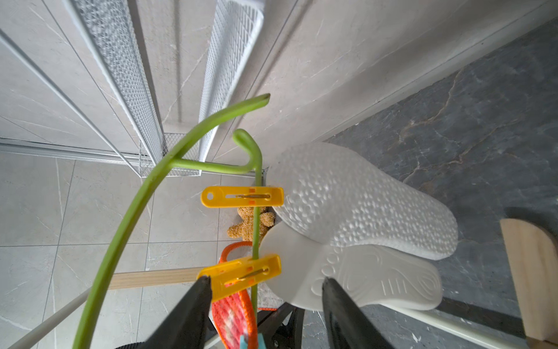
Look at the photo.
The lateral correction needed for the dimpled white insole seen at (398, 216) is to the right.
